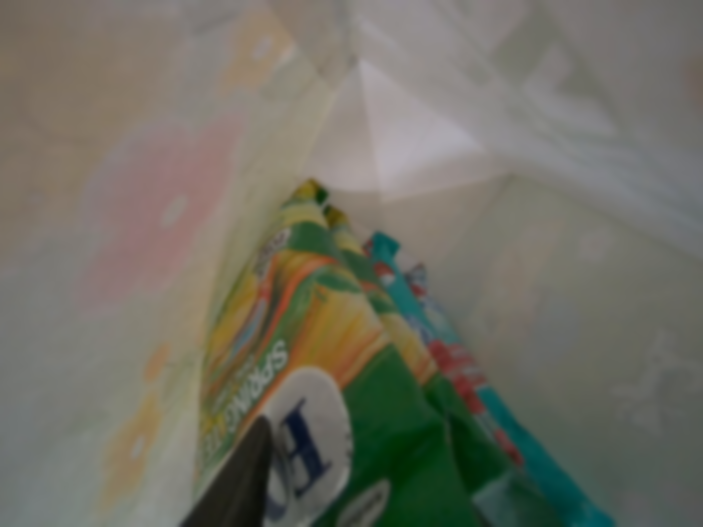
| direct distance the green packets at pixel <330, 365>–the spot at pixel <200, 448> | 7.2 centimetres |
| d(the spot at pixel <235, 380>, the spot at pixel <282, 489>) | 4.8 centimetres |
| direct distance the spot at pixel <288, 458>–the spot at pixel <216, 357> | 7.0 centimetres |
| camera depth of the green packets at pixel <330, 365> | 9.4 centimetres |
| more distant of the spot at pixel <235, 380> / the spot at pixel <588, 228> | The spot at pixel <588, 228> |
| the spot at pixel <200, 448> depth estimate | 11.8 centimetres |
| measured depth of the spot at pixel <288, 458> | 8.5 centimetres |
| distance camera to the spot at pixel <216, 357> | 13.6 centimetres |
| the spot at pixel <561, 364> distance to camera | 15.2 centimetres |
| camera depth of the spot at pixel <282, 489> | 8.3 centimetres |
